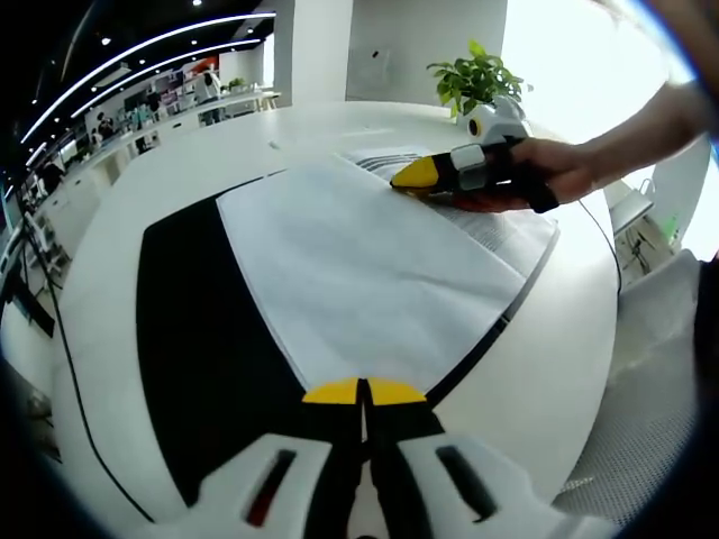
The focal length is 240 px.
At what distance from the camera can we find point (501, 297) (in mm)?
161

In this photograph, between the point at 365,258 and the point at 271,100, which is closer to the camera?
the point at 365,258

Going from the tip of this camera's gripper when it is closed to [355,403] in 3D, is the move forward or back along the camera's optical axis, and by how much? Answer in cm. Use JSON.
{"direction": "back", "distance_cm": 3.2}

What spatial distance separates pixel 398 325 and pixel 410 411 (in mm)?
72

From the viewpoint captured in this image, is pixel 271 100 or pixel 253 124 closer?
pixel 253 124

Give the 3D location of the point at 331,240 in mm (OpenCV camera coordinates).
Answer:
(-26, -24, 196)

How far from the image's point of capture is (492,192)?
0.217m

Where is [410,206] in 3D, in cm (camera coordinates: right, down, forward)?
(4.9, -6.5, 23.3)

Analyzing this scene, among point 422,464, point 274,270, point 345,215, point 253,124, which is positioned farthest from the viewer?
point 253,124

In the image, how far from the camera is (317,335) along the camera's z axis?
0.138 meters

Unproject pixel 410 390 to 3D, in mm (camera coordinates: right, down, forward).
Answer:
(21, 52, 91)

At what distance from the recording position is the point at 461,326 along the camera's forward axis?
14.4cm

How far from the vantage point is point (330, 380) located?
0.119m

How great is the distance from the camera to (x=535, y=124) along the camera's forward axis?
145.2 cm

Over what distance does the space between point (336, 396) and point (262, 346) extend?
6.7 centimetres

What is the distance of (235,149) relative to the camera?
0.383 meters

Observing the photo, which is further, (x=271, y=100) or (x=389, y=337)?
(x=271, y=100)

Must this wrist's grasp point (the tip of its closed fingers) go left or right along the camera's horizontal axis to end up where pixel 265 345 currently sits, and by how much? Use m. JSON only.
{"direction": "left", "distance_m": 0.063}

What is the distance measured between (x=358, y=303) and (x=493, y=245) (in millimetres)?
144

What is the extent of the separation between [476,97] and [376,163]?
633mm

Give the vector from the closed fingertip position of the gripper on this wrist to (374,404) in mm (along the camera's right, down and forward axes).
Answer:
(1, -6, -34)

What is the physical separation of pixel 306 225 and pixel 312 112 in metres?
0.671

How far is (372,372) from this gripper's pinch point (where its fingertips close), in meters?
0.009

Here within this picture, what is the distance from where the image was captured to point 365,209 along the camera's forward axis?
22.7 centimetres

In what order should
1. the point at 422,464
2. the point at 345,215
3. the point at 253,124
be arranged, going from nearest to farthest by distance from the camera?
the point at 422,464, the point at 345,215, the point at 253,124

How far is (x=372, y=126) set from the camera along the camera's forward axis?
0.521 m

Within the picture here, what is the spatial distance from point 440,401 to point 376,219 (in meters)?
0.162
